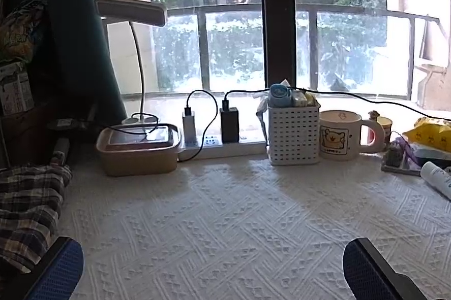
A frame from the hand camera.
Seen from the camera, does reaching the mug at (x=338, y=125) from its left put the hand between the white tube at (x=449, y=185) and the mug?
No
From the camera's view, would pushing the mug on its right side make it slide toward the white tube?
No
If objects were handed over in order from the top of the image to the bottom, which of the white tube or the mug would be handed over first?
The mug
If a horizontal line sweeps up the photo from its bottom edge, which would it touch first, the white tube or the mug?
The white tube
